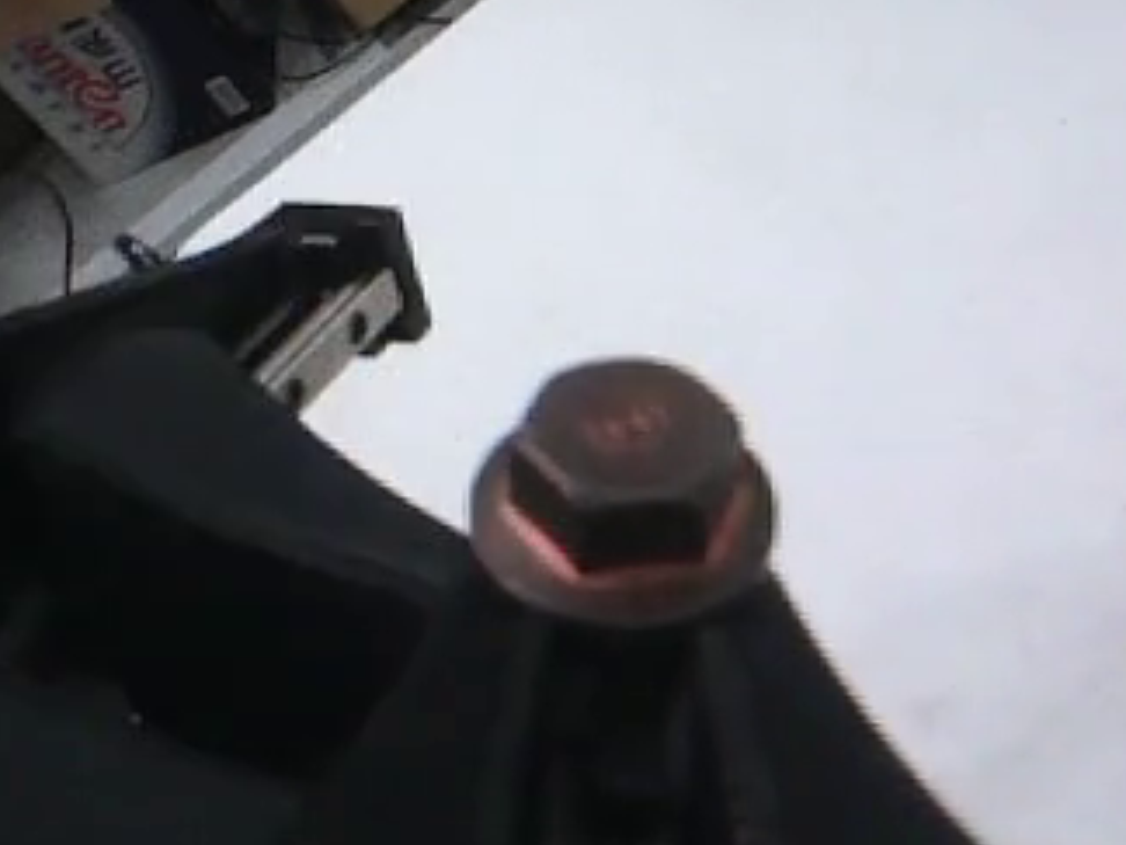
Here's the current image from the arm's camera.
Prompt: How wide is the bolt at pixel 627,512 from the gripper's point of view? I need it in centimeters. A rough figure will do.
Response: The physical width of the bolt at pixel 627,512 comes out to 2 cm.

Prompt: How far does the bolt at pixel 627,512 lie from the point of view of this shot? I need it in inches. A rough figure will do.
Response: The estimated depth of the bolt at pixel 627,512 from the camera is 4 in.

